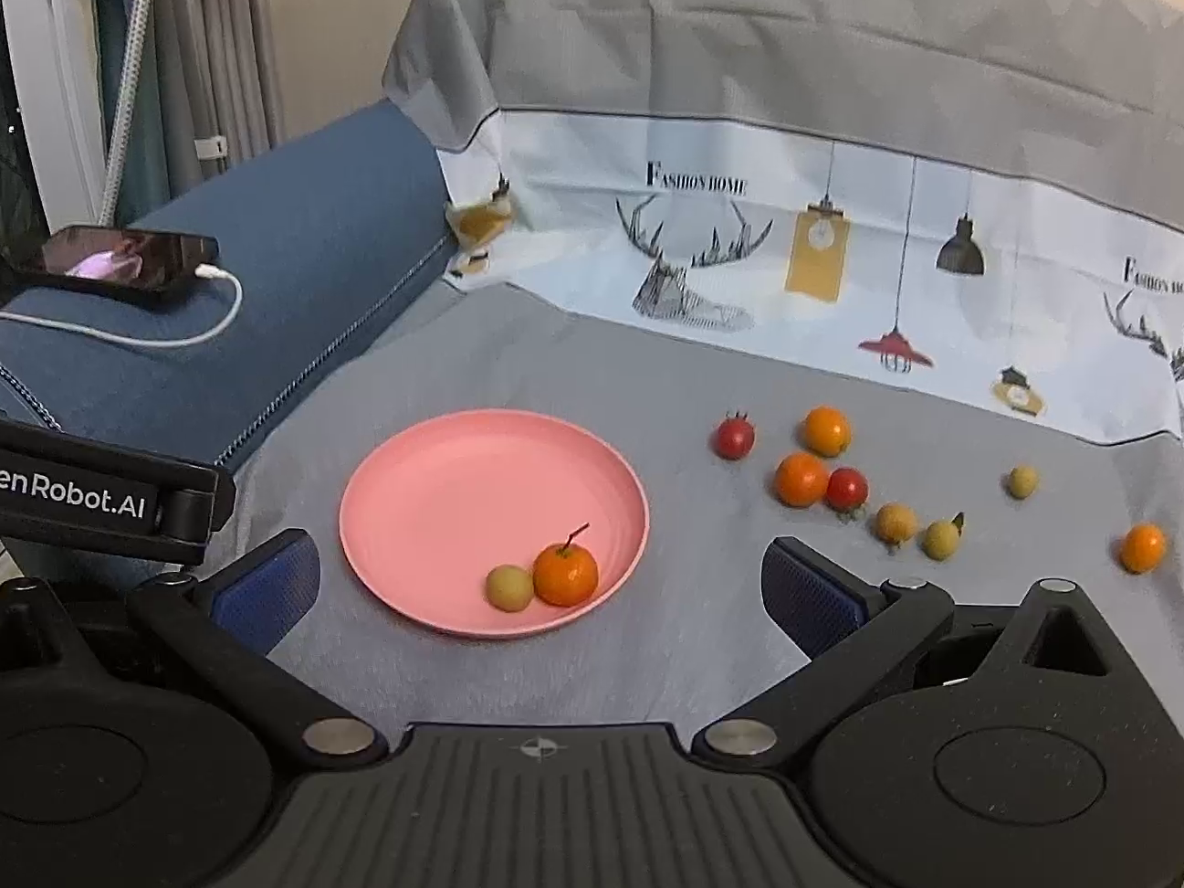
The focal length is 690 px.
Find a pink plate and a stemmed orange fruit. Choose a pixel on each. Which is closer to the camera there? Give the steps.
Pink plate: pixel (457, 489), depth ≈ 47.4 cm
Stemmed orange fruit: pixel (567, 573), depth ≈ 38.7 cm
Depths: 38.7 < 47.4
Closer: stemmed orange fruit
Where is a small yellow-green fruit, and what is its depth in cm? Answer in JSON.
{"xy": [509, 586], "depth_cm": 38.8}
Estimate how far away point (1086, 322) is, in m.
0.587
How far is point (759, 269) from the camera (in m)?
0.725
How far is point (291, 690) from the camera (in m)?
0.065
